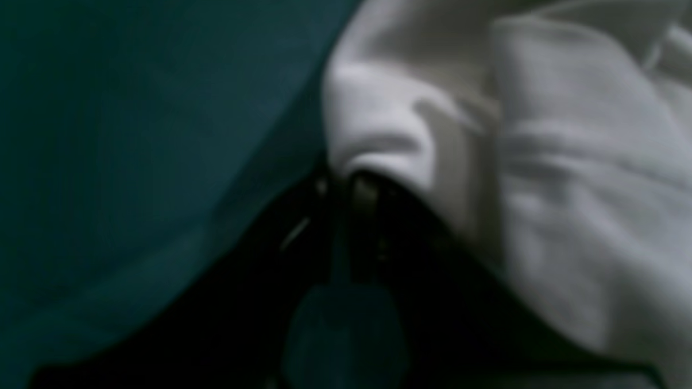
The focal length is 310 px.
[request] Q: distance between the shirt at column 497, row 132 and point column 503, row 177?
[reply] Roughly 18 millimeters.
[request] Tell me the distance from the viewpoint to the shirt at column 497, row 132.
[reply] Roughly 124 millimeters.
[request] Tell me the distance from the viewpoint to point column 354, row 138.
[reply] Roughly 109 millimeters.
[request] Distance of point column 538, row 164 relative to point column 72, row 96?
[reply] Roughly 178 millimeters.
